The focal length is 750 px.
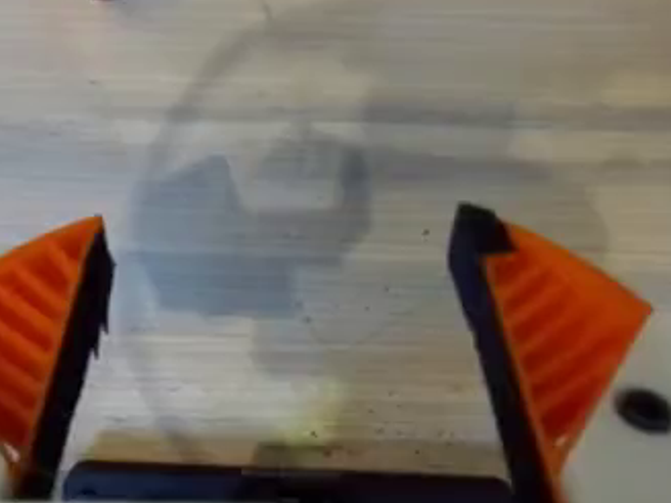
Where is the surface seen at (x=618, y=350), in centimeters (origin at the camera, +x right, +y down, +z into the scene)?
(4.7, 1.7, 13.1)

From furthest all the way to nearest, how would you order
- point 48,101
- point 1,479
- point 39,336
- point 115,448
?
1. point 115,448
2. point 48,101
3. point 39,336
4. point 1,479

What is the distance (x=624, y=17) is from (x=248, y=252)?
182mm

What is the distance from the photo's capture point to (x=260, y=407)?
338mm

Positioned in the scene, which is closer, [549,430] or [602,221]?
[549,430]

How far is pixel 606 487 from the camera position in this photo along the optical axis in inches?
4.09

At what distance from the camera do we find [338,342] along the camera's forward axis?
0.334 m

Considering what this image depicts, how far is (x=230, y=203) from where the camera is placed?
0.318 meters

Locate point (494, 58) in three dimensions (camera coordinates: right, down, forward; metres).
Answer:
(0.065, -0.080, 0.313)

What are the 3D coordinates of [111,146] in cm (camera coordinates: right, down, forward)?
(-9.5, -4.5, 30.8)

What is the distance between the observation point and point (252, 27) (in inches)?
11.94

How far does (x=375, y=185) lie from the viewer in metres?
0.321

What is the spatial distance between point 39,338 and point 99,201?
187 millimetres

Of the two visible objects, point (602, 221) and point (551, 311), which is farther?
point (602, 221)

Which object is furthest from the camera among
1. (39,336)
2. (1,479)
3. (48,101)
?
(48,101)

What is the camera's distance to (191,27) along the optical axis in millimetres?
301

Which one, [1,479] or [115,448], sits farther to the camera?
[115,448]

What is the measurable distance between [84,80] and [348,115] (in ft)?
0.364

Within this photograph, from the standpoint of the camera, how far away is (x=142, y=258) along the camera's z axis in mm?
320

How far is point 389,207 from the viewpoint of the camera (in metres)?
0.323

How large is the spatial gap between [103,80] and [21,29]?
39mm

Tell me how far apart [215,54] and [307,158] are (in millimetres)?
58

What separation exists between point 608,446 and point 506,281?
0.045 m
